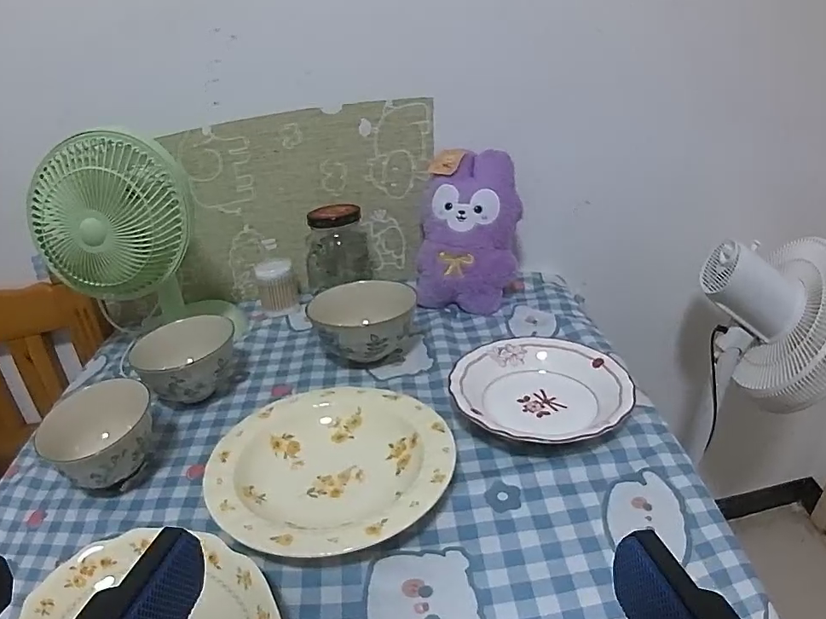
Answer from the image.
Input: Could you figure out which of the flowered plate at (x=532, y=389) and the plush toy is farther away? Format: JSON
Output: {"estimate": "plush toy"}
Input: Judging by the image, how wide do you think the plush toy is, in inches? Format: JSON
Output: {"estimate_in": 4.7}
